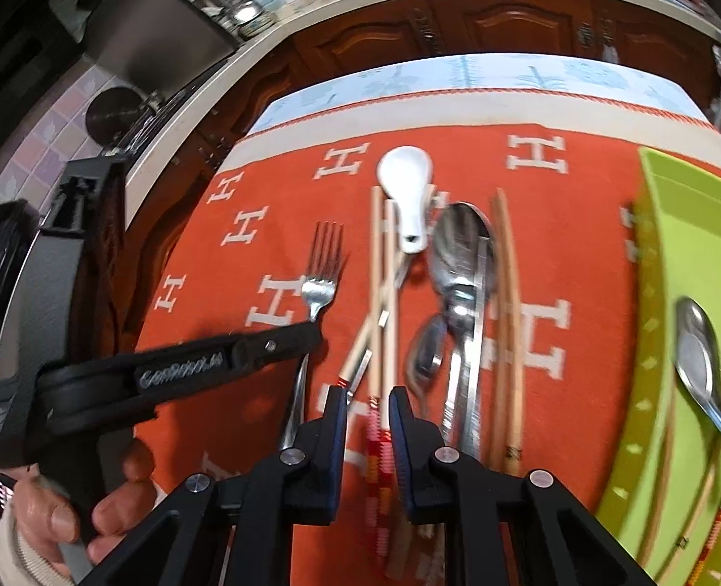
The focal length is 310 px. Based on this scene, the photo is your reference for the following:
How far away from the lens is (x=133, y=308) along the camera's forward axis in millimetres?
381

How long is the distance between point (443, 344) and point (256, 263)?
6.95 inches

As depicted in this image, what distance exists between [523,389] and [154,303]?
386 mm

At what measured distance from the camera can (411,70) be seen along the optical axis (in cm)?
34.0

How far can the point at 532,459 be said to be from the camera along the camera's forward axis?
0.119 m

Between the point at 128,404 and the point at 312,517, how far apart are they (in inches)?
2.55

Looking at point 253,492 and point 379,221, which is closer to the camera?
point 253,492

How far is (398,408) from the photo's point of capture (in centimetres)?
10.1

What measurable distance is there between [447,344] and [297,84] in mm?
784

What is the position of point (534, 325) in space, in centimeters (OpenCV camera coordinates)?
(9.4, 1.6, 14.9)

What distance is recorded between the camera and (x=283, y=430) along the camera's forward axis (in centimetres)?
17.5

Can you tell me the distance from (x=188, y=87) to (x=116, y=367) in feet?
2.666

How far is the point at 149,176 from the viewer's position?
1.196 feet

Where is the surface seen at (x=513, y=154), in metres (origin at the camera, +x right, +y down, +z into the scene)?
(0.118, -0.111, 0.205)

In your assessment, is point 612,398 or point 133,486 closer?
point 133,486

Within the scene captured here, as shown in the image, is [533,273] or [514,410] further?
[533,273]

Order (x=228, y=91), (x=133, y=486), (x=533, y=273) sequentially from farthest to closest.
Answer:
(x=228, y=91) > (x=533, y=273) > (x=133, y=486)

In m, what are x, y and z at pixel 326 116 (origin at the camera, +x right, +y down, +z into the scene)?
(-0.043, -0.221, 0.341)

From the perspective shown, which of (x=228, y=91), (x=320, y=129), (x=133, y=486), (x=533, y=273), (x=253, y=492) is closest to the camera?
(x=253, y=492)

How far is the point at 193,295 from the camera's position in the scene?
0.938ft

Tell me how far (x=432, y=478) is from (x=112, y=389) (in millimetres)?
97

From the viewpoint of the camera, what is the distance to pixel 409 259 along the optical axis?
0.640ft

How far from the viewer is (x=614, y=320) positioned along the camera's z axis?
0.129 metres
